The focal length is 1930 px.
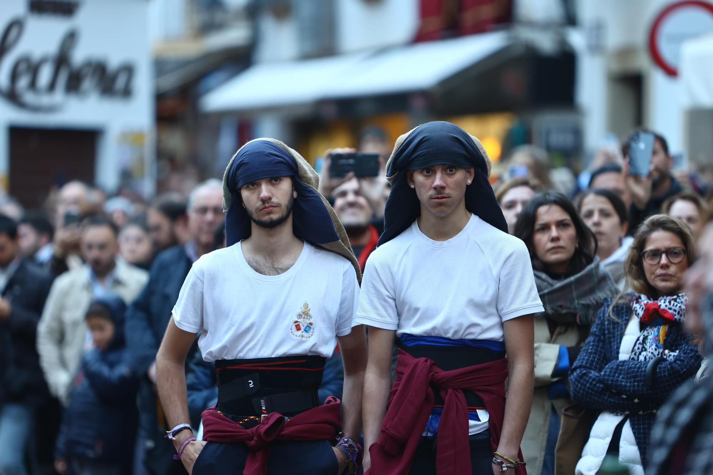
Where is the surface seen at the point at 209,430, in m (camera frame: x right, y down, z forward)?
(-0.60, 0.79, 7.88)

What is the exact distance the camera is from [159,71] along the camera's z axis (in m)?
55.1

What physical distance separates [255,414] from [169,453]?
3457mm

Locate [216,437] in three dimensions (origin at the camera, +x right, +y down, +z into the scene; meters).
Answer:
(-0.57, 0.81, 7.82)

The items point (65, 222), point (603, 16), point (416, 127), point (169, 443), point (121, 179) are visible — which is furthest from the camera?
point (121, 179)

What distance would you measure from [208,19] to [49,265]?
4144cm

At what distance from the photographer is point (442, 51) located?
121ft

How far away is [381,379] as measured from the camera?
25.3ft

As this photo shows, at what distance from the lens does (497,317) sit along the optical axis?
756cm

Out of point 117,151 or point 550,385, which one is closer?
point 550,385

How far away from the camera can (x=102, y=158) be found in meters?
38.5

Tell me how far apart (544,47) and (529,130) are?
1.59m

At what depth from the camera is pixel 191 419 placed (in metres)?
10.4

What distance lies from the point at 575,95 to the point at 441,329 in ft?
88.6

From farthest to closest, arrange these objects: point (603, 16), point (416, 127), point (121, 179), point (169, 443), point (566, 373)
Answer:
point (121, 179), point (603, 16), point (169, 443), point (566, 373), point (416, 127)

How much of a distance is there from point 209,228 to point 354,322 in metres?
4.18

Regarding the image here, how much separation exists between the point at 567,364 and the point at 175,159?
4955 cm

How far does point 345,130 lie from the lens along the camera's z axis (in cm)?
4406

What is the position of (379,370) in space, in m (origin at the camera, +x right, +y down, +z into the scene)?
(0.09, 0.53, 7.73)

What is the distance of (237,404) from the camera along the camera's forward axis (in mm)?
7875

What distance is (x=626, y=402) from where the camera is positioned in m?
8.45

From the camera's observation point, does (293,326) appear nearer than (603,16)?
Yes

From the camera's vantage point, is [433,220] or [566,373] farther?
[566,373]
